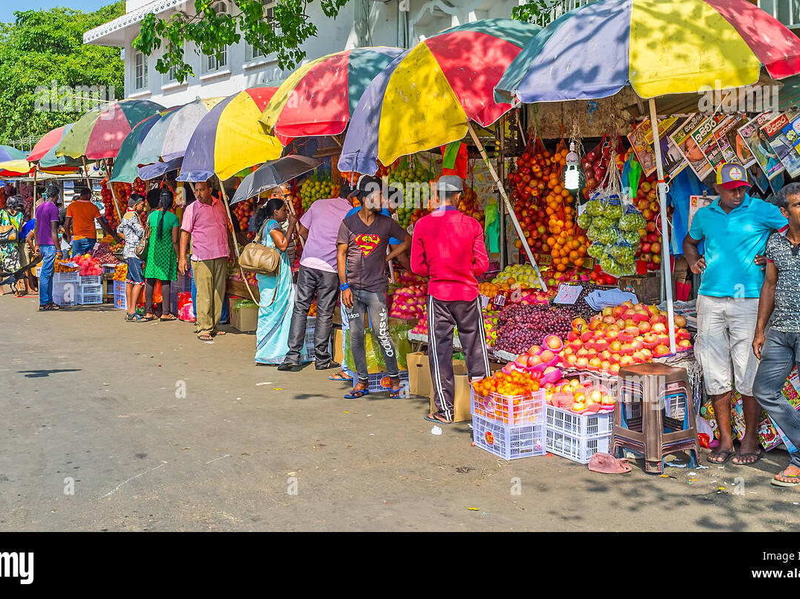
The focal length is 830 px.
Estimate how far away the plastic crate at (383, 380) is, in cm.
835.9
